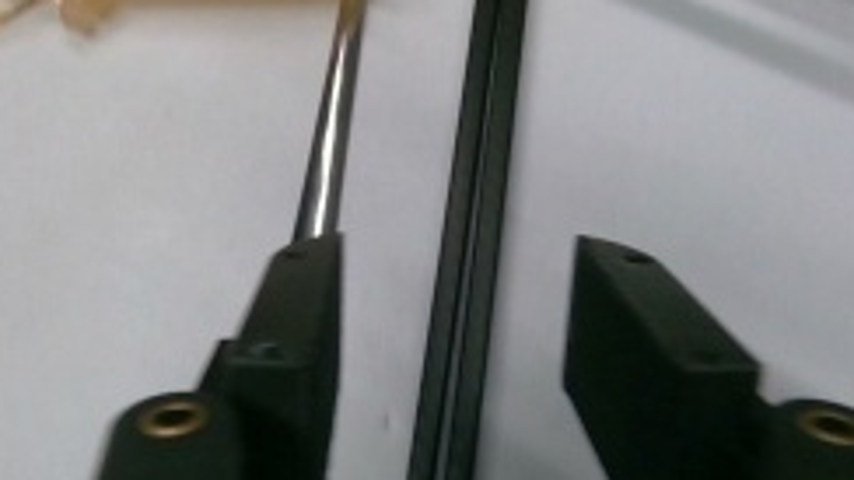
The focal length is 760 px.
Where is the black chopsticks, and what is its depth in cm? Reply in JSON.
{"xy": [484, 169], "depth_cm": 16.0}
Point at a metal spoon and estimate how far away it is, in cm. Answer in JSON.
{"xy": [341, 117], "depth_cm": 17.1}
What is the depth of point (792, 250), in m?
0.145
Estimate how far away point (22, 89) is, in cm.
18.5
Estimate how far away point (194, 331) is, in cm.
15.1
